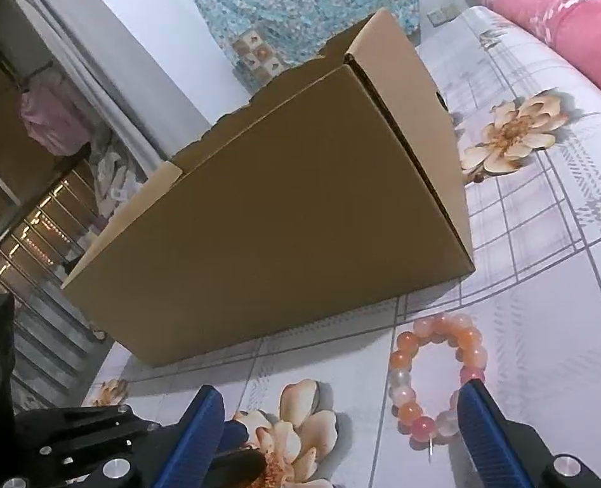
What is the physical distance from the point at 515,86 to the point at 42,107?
2.916 m

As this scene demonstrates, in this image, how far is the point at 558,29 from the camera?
11.08 inches

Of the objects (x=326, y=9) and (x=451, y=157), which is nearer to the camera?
(x=451, y=157)

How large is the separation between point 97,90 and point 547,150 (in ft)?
6.897

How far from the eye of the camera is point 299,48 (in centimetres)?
206.8

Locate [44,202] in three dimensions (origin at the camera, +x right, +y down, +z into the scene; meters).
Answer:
(-1.897, -0.360, 2.429)

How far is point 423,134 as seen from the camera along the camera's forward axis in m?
0.176

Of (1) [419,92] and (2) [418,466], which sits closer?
(2) [418,466]

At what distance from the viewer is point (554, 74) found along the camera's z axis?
230mm

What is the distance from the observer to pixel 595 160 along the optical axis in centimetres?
14.8

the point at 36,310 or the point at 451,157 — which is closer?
the point at 451,157

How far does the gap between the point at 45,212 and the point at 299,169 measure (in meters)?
2.948

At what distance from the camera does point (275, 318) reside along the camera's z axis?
0.232 metres

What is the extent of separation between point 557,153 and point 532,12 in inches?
13.12

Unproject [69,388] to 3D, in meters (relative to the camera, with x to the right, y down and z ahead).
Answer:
(-1.581, 0.907, 2.160)

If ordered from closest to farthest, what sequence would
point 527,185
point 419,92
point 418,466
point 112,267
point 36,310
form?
point 418,466
point 527,185
point 419,92
point 112,267
point 36,310

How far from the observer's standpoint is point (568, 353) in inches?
4.14

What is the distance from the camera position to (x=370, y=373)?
0.563 feet

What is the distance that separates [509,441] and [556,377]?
4.7cm

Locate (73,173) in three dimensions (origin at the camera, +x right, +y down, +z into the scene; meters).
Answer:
(-1.738, -0.582, 2.606)

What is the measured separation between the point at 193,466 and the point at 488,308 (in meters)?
0.129

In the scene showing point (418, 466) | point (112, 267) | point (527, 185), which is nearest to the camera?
point (418, 466)

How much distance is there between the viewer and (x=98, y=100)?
176.1cm
